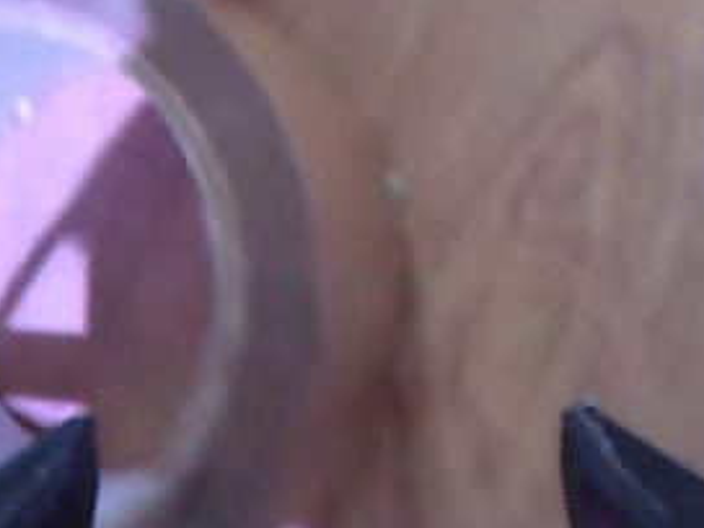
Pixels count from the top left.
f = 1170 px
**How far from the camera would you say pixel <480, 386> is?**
7.9in.

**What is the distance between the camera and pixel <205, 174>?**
Roughly 6.3in from the viewpoint.

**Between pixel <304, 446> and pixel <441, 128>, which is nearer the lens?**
That would be pixel <304, 446>.

